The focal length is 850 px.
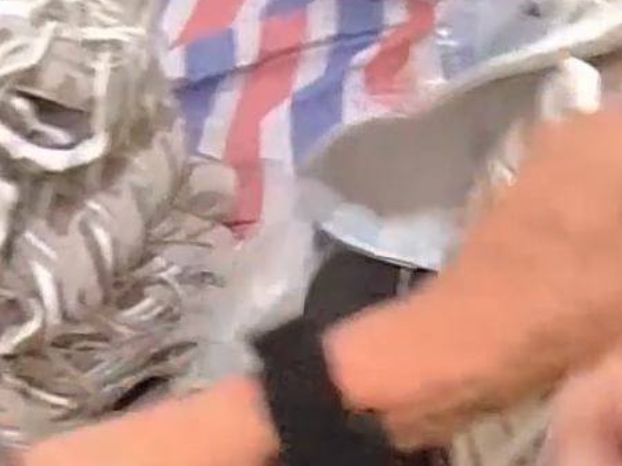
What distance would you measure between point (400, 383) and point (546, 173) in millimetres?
72

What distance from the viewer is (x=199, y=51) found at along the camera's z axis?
1.318 metres

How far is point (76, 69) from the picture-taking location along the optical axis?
682mm

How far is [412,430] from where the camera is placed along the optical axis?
23.4cm

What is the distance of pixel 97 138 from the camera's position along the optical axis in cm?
72.0

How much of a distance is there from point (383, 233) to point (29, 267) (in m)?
0.425

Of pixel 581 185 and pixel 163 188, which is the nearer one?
pixel 581 185

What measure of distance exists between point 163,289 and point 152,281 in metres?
0.018

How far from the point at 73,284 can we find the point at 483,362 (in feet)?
1.949

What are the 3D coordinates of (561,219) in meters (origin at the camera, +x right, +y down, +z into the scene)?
(0.069, -0.004, 0.230)

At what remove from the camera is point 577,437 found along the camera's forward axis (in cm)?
18.7

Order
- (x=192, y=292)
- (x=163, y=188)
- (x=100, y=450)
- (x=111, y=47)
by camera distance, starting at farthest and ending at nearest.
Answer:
(x=192, y=292) > (x=163, y=188) > (x=111, y=47) > (x=100, y=450)

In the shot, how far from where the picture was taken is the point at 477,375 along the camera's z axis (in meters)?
0.228

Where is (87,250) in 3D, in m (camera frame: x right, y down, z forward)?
(-0.192, 0.015, 0.767)

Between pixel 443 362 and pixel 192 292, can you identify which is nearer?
pixel 443 362

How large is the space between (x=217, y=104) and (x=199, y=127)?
5.1 cm

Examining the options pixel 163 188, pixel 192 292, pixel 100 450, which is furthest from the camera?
pixel 192 292

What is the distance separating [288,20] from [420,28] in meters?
0.216

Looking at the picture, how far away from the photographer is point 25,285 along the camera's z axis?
0.745m

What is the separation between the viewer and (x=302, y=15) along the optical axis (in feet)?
4.582

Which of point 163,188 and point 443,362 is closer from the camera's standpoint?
point 443,362

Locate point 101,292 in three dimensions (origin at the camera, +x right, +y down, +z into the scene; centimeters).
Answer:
(-18.3, 5.2, 78.2)

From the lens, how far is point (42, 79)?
0.674 metres
